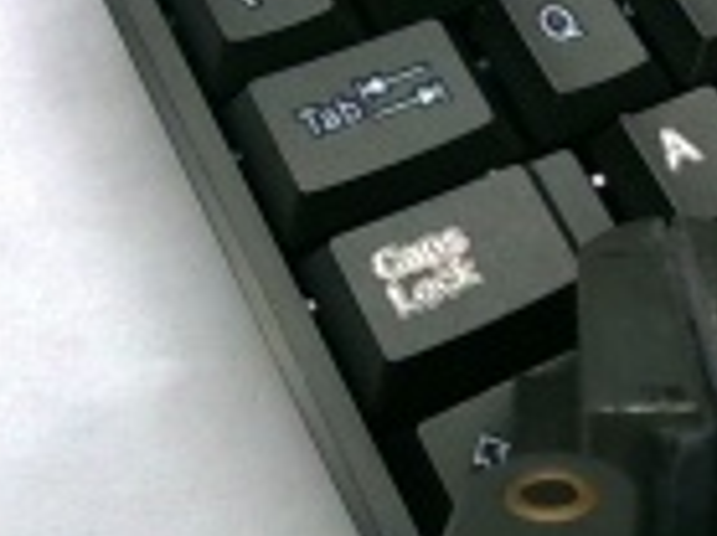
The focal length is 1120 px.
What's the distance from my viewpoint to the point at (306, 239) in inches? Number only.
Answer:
4.5
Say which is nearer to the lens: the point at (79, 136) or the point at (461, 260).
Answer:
point at (461, 260)
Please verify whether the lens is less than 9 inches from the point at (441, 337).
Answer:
yes
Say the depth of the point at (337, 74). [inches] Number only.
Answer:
4.6
